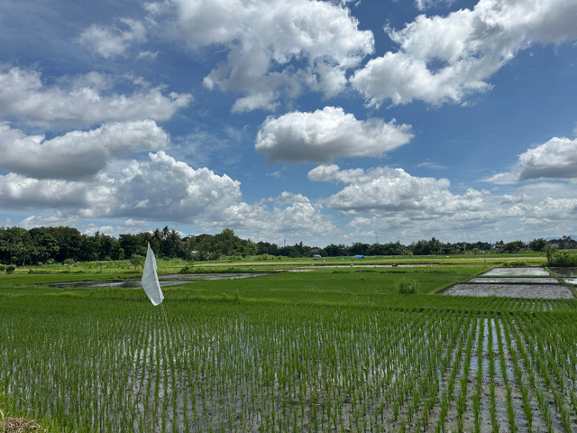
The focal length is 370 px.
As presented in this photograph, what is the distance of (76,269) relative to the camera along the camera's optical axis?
4738cm

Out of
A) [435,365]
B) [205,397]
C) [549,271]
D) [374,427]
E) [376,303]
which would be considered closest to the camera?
[374,427]

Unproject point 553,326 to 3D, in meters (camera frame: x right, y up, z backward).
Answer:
(6.98, -2.89, -9.66)

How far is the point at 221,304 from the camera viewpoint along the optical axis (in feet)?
49.8

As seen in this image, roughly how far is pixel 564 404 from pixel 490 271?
34087 millimetres

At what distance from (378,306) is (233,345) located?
6.93 m

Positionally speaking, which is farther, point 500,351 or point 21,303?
point 21,303

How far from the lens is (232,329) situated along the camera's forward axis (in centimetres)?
998

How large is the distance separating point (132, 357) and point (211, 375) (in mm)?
2100

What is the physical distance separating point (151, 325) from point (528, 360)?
9493 mm

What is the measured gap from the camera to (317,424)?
4.41 meters

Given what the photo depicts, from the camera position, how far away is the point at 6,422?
387 cm

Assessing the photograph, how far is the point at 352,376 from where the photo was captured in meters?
6.04

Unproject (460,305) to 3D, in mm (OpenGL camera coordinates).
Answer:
(6317, -3266, -13469)

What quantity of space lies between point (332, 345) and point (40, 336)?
737cm

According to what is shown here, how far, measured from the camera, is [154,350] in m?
8.10

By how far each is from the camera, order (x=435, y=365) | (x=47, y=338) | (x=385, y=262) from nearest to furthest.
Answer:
1. (x=435, y=365)
2. (x=47, y=338)
3. (x=385, y=262)

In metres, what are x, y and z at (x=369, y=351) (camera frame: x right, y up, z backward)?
(1.66, -2.77, -7.52)

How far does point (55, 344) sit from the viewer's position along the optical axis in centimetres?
859

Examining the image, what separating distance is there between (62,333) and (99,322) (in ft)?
5.41

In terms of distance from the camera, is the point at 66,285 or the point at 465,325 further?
the point at 66,285

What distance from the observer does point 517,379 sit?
19.3 ft

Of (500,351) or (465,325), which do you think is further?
(465,325)
